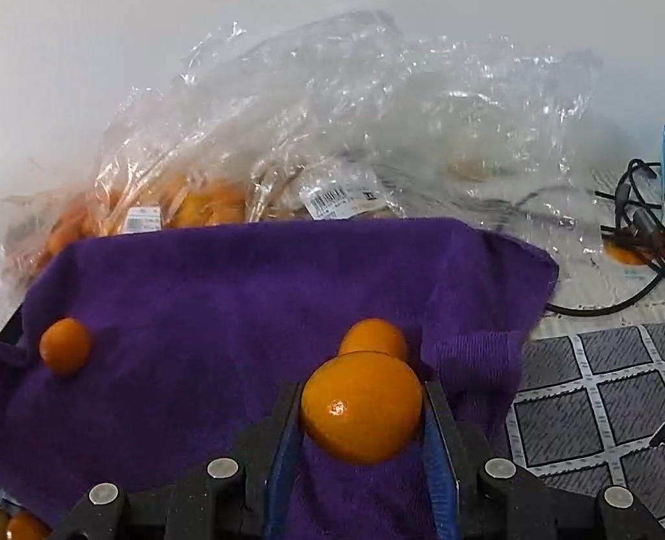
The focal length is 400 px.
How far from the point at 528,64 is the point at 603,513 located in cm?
26.1

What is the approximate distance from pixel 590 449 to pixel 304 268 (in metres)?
0.190

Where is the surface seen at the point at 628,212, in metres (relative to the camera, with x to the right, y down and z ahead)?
(0.236, -0.050, 0.256)

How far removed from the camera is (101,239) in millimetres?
300

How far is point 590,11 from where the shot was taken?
0.249m

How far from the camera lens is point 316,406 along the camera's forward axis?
0.098 m

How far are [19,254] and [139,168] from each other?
15.3 cm

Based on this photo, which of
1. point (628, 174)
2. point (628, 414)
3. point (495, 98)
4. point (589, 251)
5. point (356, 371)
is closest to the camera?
point (356, 371)

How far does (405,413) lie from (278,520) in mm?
43

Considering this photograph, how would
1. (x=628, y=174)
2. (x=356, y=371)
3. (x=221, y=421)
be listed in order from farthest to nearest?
(x=628, y=174), (x=221, y=421), (x=356, y=371)

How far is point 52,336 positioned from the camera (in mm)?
218

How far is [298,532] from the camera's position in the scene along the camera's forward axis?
0.134 meters

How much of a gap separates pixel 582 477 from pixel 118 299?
31.8cm

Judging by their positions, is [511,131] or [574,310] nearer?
[574,310]

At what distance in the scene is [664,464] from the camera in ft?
0.364

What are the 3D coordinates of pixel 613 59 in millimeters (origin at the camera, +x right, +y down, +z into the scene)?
(259, -205, 270)

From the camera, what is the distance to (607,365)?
160 millimetres

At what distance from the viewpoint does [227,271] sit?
10.57 inches

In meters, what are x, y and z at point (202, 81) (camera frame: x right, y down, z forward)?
(-0.118, -0.168, 0.316)

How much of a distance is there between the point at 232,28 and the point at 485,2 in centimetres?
22.4

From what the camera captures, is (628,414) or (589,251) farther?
(589,251)

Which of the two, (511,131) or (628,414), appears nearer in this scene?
(628,414)

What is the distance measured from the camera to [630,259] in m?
0.220
